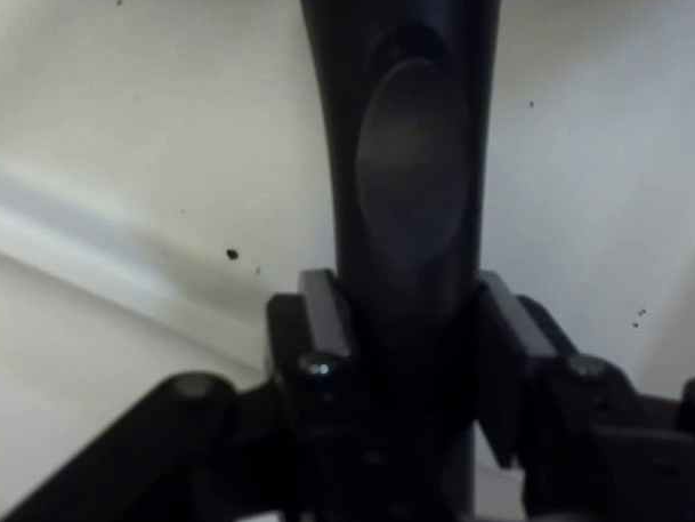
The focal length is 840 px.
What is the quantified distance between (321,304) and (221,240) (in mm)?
88

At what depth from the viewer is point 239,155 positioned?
0.230 metres

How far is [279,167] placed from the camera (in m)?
0.231

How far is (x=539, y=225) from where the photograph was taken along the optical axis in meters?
0.234

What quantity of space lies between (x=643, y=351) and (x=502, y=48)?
0.297 ft

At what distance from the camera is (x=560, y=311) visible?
23.8 centimetres

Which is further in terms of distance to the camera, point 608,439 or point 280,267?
point 280,267

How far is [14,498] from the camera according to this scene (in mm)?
247

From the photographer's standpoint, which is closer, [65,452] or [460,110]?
[460,110]

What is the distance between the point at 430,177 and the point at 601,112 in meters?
0.095

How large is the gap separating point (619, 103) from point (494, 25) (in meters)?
0.081

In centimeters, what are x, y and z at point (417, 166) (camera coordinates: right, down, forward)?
(1.2, -1.7, 15.2)

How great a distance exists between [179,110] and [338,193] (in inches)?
3.43

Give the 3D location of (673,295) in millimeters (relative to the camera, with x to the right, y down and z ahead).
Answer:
(86, 9, 238)

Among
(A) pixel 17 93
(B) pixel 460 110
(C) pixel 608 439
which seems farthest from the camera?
(A) pixel 17 93

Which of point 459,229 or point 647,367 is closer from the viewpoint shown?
point 459,229

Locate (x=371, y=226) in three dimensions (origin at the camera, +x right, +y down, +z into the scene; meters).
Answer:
(0.004, -0.006, 0.155)

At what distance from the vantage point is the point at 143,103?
228 mm

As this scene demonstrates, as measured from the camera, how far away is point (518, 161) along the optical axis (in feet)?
0.759

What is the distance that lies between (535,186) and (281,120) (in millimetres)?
71

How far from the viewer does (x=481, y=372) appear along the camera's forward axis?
0.165 metres

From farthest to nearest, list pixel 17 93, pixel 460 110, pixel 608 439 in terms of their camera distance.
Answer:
1. pixel 17 93
2. pixel 460 110
3. pixel 608 439

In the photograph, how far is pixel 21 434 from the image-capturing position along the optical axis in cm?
24.4
